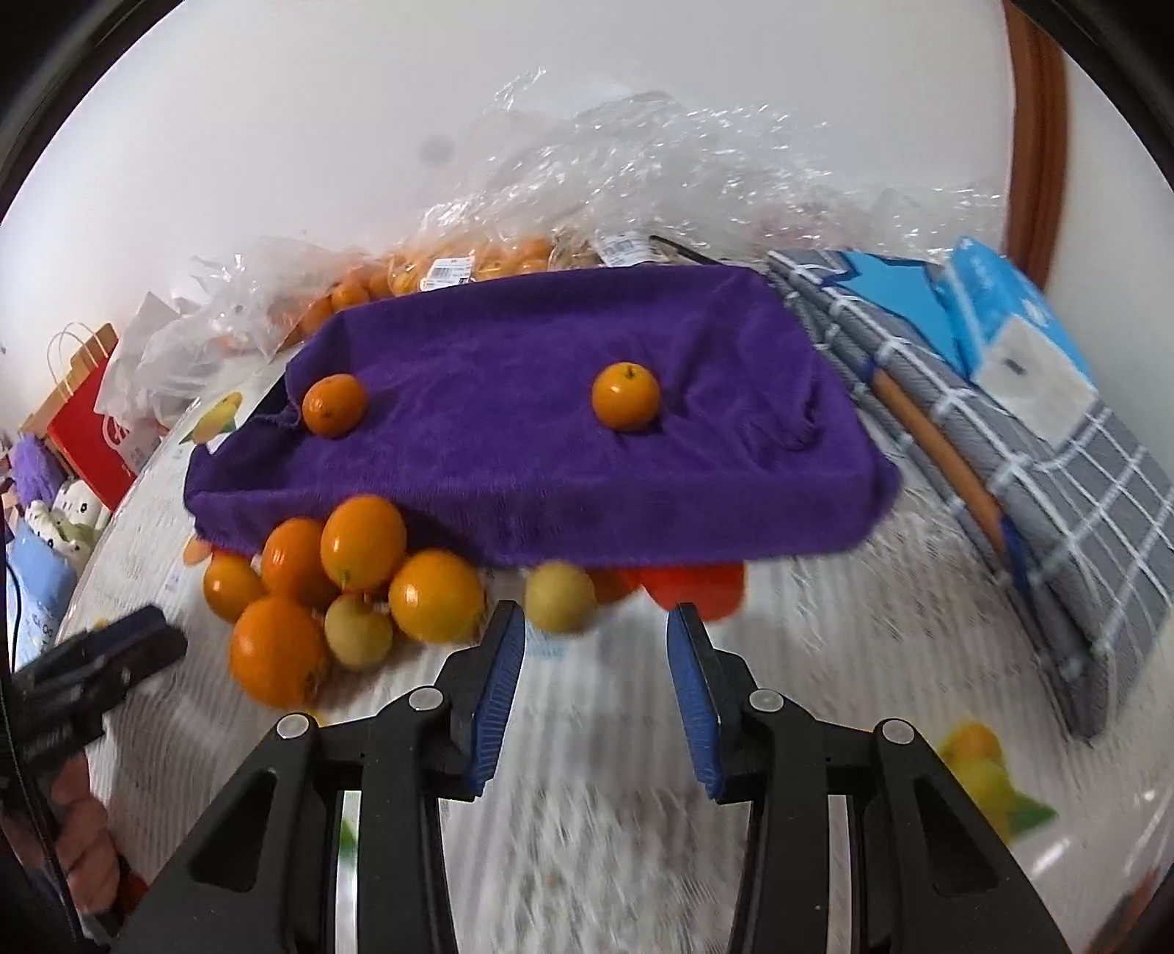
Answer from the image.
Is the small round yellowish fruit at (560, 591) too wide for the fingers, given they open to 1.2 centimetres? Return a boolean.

true

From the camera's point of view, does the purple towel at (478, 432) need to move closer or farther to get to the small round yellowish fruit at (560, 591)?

closer

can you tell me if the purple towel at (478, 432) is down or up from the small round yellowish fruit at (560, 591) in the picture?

up

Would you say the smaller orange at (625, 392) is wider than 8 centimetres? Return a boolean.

false

